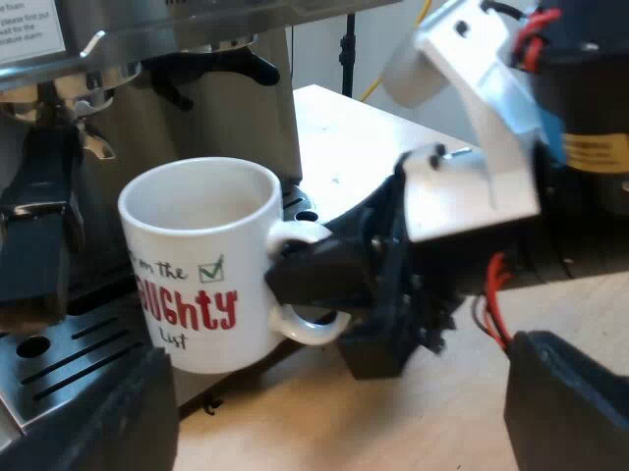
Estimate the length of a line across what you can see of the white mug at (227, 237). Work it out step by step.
Actual span ≈ 11.7 cm
Edge pixels: (209, 158), (257, 360)
Apparent span = √((257 - 209)² + (360 - 158)²) = 208 px
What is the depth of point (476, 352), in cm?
44.2
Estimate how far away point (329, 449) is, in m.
0.367
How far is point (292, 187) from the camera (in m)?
0.520
